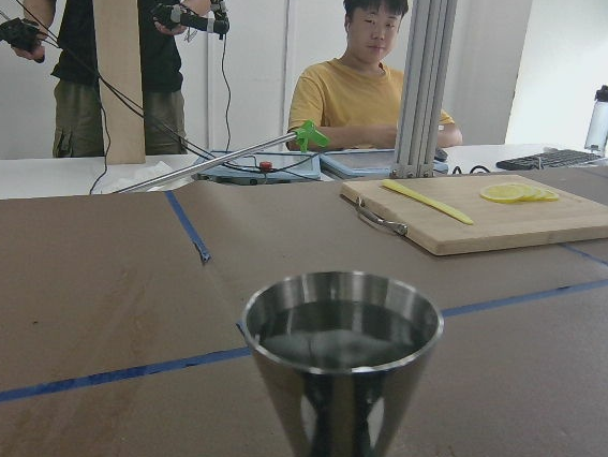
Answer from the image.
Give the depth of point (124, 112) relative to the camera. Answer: I'd say 46.7 inches.
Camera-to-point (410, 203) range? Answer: 25.1 inches or so.
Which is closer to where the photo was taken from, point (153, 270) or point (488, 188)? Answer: The nearer one is point (153, 270).
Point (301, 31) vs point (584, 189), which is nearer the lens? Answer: Point (584, 189) is nearer.
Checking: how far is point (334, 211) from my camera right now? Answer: About 25.5 inches.
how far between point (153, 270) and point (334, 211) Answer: Close to 10.5 inches.
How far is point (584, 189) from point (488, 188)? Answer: They're about 10.0 inches apart.
